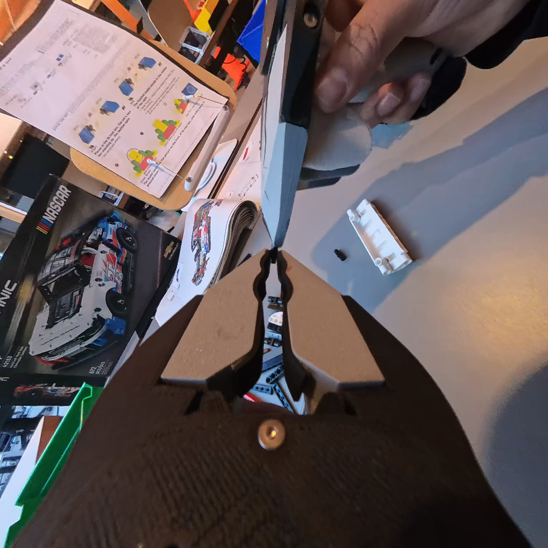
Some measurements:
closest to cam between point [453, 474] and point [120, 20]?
Point [453, 474] is the nearer one.
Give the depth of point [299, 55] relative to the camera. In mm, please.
Maybe 97 mm.
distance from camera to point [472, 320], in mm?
Maybe 157 mm.
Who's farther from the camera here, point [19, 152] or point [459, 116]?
Looks like point [19, 152].
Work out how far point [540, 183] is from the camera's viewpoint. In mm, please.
Maybe 161 mm.
